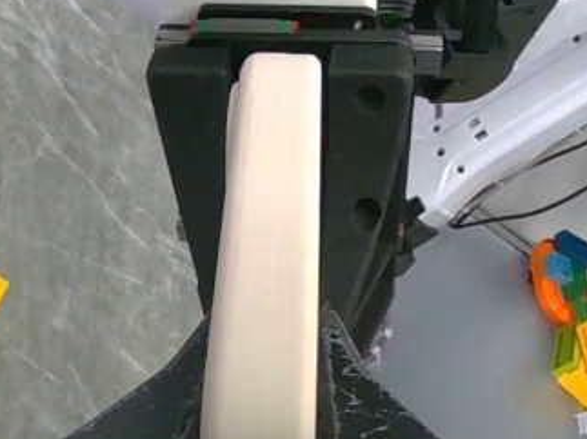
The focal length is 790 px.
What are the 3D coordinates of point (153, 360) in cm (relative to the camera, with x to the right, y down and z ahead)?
(-9.2, 9.3, 52.0)

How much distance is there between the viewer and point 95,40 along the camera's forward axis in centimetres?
67.8

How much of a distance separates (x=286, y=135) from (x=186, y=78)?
98 millimetres

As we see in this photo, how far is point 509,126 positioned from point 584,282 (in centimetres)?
57.5

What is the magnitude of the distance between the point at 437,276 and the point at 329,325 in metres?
0.74

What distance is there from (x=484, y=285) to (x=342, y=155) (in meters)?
0.75

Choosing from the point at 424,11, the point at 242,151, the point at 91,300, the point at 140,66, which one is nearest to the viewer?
the point at 242,151

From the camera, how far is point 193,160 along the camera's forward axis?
0.21 meters

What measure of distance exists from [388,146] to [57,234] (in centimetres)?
36.7

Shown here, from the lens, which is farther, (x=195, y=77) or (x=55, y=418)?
(x=55, y=418)

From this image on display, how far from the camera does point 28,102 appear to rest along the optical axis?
0.58m

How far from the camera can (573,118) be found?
51.1 centimetres

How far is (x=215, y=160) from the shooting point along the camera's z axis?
0.700 ft

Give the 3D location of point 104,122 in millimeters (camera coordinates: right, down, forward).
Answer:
(-148, -76, 623)

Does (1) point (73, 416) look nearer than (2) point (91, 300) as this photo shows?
Yes

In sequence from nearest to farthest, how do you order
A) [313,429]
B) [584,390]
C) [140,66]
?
[313,429] → [140,66] → [584,390]

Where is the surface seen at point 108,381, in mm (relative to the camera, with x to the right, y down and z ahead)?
(-114, 100, 484)

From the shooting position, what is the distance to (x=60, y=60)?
2.069 feet

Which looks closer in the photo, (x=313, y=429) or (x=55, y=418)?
(x=313, y=429)

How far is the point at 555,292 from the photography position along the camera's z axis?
1.00 m

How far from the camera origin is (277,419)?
0.09 meters

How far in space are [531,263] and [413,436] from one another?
3.242ft

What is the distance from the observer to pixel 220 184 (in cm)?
21.7
